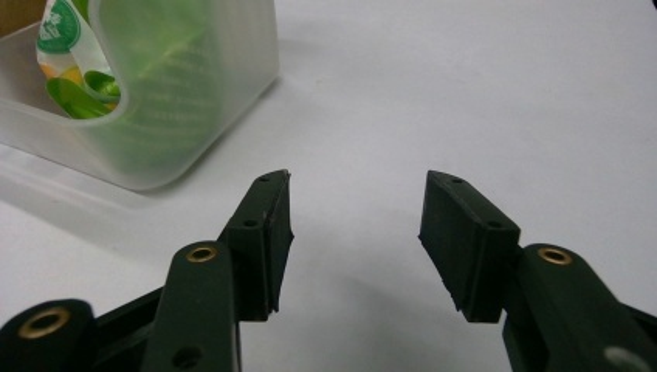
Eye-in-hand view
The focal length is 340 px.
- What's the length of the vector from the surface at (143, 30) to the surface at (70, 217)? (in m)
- 0.103 m
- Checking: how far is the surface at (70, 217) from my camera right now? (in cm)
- 16.5 cm
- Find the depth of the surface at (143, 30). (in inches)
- 4.8 in
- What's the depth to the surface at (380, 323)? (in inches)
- 4.7 in
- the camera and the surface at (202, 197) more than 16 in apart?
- no
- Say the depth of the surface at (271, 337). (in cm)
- 11.8 cm
